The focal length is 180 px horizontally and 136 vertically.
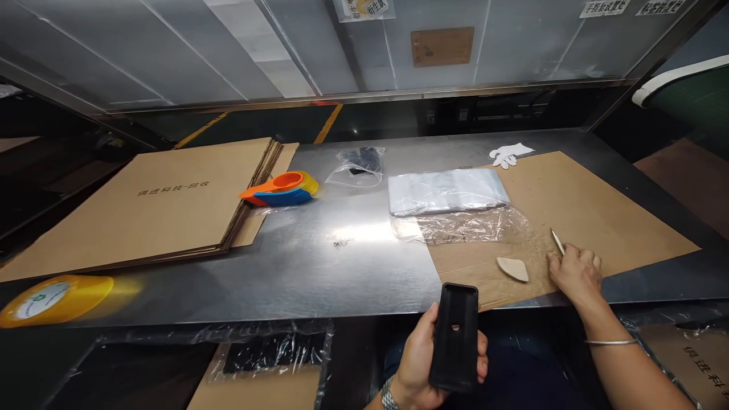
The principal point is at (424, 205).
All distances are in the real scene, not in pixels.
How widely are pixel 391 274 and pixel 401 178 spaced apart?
32.5 centimetres

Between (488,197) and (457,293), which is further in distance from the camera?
(488,197)

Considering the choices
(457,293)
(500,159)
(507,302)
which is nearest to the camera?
(457,293)

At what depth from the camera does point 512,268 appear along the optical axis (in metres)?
0.361

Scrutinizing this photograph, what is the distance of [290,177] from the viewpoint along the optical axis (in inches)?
20.20

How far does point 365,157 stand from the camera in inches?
21.04

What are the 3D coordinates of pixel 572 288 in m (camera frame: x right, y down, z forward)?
(0.243, 0.181, 0.296)

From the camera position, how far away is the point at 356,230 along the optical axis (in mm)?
450

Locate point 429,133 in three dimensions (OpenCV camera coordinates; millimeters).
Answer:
(31, -475, 902)

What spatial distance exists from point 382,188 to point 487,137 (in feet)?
1.490

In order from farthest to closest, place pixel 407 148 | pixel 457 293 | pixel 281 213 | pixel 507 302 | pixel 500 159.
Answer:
pixel 407 148 > pixel 500 159 > pixel 281 213 > pixel 507 302 > pixel 457 293

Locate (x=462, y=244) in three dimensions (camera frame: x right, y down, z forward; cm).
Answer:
(8.9, 12.0, 40.8)

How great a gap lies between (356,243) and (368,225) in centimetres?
6.3

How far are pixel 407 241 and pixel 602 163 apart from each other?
67.1 cm

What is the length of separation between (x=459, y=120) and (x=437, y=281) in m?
0.903

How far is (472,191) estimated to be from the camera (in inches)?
18.20

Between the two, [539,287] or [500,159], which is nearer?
[539,287]

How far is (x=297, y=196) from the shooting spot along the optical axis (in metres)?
0.501

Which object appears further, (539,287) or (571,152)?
(571,152)

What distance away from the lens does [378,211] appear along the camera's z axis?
1.580 ft

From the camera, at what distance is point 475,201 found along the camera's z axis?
1.484 ft

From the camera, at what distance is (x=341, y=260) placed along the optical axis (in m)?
0.400

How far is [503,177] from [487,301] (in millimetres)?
415
